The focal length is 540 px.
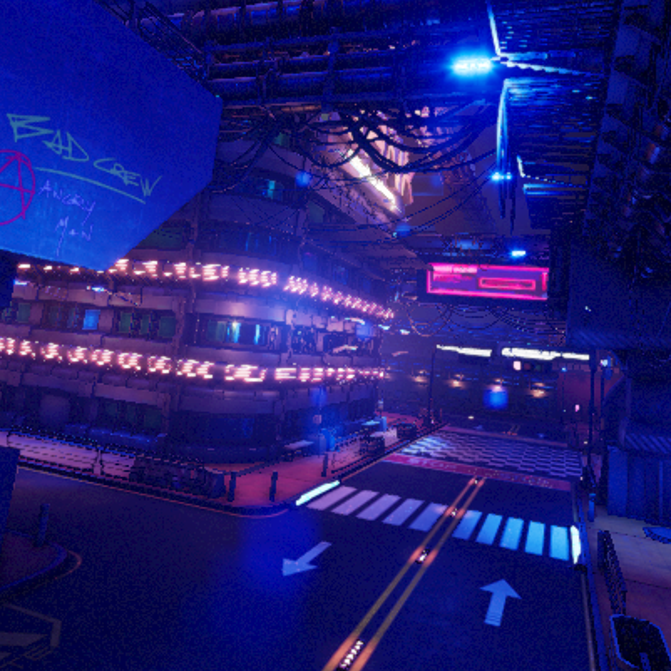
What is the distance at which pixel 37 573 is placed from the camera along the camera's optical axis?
570 inches

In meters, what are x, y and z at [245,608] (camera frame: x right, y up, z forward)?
(-2.03, -6.31, 13.76)

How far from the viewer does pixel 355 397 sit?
39588 millimetres

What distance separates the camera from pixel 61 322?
31.1 m

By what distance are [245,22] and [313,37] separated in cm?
318

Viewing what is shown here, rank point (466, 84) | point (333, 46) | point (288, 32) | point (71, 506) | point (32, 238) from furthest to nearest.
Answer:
point (71, 506) > point (288, 32) > point (333, 46) > point (466, 84) > point (32, 238)

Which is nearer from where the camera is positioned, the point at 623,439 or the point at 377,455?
the point at 623,439

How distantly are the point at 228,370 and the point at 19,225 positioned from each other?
15.5 m

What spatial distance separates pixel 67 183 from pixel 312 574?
11882mm

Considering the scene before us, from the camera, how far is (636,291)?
23.0 m

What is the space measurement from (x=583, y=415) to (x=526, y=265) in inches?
1101

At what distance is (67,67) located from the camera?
11.9 m

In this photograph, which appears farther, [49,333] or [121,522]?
[49,333]

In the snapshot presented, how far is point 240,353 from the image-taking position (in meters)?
27.2

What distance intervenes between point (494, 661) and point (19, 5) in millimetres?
16787

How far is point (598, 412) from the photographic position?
6192 centimetres

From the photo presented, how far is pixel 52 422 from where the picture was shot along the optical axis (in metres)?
31.1

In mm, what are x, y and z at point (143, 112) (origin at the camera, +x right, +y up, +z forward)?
(-5004, 5905, 14012)

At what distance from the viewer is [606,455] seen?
82.6 feet

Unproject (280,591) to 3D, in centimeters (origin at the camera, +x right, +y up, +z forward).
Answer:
(-130, -639, 1472)

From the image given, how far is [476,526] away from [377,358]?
2259 centimetres

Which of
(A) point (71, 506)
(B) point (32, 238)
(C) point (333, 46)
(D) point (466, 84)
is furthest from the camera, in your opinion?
(A) point (71, 506)

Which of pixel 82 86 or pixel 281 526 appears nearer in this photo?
pixel 82 86
